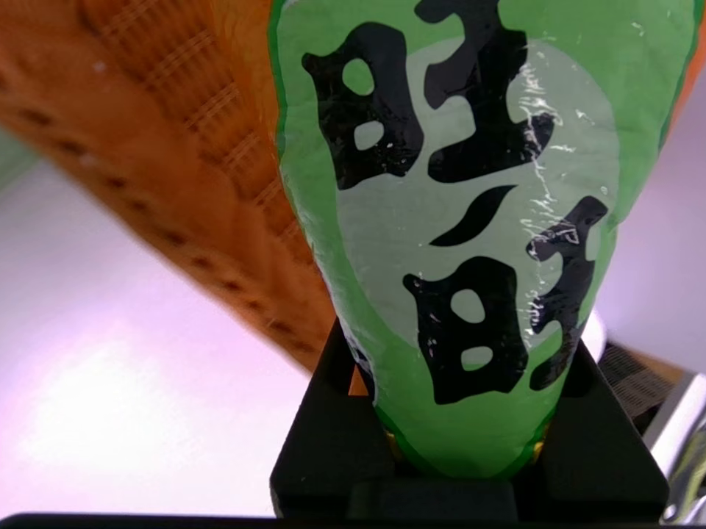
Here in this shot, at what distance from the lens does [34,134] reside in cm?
14.5

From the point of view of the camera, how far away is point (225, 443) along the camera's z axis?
27.9 centimetres

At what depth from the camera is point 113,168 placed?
155 mm

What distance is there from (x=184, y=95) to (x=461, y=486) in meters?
0.22

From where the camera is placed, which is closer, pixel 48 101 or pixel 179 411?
pixel 48 101

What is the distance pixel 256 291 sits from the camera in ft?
0.61

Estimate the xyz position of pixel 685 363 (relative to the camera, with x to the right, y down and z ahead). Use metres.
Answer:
(0.297, 0.089, 0.398)

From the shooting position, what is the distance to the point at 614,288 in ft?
1.25

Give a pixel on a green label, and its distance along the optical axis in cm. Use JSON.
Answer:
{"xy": [468, 221], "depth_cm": 5.4}

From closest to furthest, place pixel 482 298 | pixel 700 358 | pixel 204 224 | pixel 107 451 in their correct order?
pixel 482 298, pixel 204 224, pixel 107 451, pixel 700 358

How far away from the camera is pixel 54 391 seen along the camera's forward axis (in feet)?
0.78

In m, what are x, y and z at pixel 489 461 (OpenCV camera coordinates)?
(0.019, 0.028, 0.066)

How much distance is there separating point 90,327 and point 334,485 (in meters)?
0.21

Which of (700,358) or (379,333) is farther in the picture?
(700,358)

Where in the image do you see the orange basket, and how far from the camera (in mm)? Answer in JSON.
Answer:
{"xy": [168, 132], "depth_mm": 218}

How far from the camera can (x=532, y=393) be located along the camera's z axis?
0.06 meters

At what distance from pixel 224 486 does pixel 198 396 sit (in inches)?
2.39

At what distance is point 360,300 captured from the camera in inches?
2.46

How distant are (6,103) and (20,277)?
0.11 m
